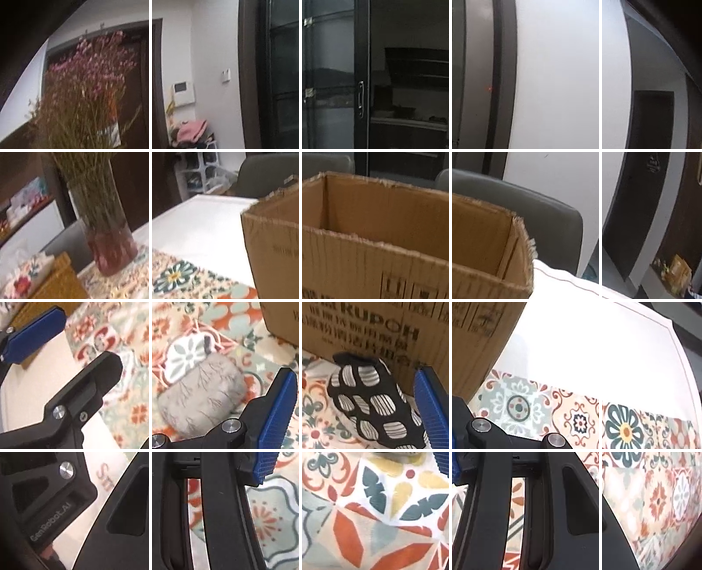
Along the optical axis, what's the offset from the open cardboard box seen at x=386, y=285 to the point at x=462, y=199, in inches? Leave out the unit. 2.9
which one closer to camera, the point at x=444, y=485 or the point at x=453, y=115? point at x=444, y=485
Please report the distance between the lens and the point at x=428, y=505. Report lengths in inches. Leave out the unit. 6.6
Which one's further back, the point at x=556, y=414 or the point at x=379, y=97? point at x=379, y=97
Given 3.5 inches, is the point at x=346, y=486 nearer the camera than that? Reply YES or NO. NO
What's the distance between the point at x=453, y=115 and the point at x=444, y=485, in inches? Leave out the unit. 60.7
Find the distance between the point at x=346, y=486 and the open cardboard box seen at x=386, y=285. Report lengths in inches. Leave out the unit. 6.4
